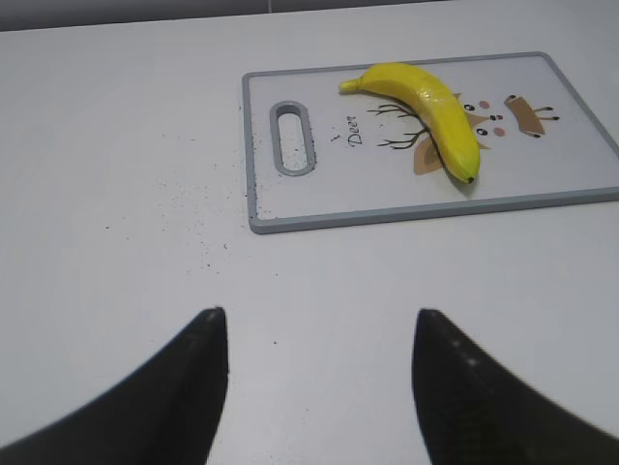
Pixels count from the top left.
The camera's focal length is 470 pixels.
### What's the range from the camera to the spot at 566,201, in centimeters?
Around 42 cm

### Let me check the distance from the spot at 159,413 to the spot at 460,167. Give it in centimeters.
Around 38 cm

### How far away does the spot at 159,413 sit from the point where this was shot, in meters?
Around 0.07 m

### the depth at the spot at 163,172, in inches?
Around 18 in

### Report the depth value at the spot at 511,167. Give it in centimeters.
Around 44 cm

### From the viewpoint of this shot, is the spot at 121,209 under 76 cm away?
Yes

